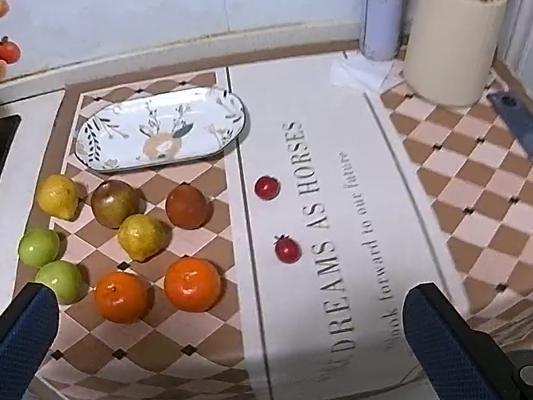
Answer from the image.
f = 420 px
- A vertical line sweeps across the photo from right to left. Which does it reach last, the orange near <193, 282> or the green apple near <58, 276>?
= the green apple
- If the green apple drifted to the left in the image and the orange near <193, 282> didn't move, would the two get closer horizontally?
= no
